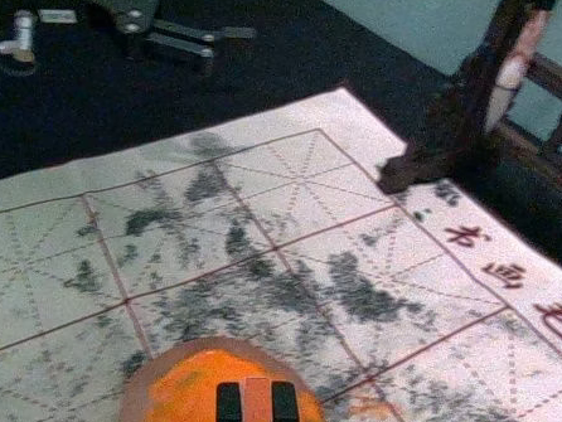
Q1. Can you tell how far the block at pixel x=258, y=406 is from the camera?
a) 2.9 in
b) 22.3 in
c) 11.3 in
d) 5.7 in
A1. d

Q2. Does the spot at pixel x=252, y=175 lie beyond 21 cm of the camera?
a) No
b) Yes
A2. b

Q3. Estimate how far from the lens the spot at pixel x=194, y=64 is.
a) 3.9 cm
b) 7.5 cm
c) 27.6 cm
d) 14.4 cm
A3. c

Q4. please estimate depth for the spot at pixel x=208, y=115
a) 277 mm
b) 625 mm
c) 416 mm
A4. c

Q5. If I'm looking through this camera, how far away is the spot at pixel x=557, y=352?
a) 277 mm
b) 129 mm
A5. a

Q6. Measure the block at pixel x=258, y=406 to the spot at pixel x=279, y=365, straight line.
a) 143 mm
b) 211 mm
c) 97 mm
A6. c

